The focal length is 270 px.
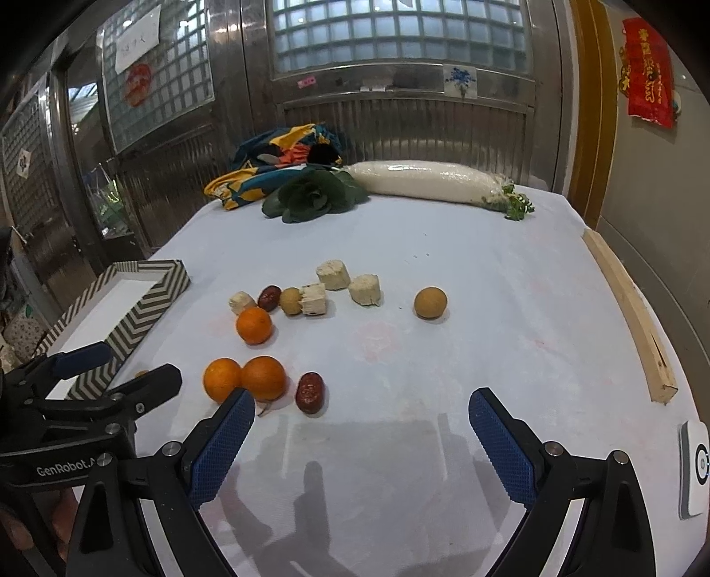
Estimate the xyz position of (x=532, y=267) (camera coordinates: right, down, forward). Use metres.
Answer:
(0.210, -0.057, 0.277)

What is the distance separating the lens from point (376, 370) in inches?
7.78

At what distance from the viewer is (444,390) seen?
179 mm

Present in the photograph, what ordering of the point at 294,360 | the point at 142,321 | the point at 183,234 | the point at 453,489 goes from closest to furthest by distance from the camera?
the point at 453,489 → the point at 294,360 → the point at 142,321 → the point at 183,234

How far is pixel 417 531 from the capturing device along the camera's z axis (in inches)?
4.44

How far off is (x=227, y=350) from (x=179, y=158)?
87.2 cm

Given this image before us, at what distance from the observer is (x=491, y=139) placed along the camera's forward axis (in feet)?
1.624

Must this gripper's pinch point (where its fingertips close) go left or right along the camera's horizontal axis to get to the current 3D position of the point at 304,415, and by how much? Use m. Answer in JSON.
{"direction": "left", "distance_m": 0.037}

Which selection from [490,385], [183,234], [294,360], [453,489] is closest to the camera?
[453,489]

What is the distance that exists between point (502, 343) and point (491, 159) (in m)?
0.561

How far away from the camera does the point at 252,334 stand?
0.706 feet

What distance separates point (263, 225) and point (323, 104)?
0.390m

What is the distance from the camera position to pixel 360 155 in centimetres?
60.9

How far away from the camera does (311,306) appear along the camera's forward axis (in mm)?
236

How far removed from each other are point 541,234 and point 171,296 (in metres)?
0.525

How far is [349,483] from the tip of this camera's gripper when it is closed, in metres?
0.063

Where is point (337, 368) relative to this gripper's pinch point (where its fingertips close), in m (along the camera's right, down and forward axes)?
(-0.016, 0.003, 0.073)

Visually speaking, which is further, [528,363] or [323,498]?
[528,363]

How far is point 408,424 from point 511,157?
2.190 ft

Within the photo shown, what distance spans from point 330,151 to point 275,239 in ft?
1.066

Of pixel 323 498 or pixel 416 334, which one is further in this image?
pixel 416 334

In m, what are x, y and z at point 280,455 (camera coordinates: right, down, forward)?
(-0.049, 0.089, 0.154)

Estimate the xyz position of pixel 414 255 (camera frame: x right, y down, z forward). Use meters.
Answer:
(0.066, -0.070, 0.309)

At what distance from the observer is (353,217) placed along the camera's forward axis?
0.399 m

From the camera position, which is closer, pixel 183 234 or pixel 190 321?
pixel 190 321

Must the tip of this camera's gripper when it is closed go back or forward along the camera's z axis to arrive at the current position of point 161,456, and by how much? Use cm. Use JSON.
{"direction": "back", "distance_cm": 7.0}

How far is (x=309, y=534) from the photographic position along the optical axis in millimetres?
116
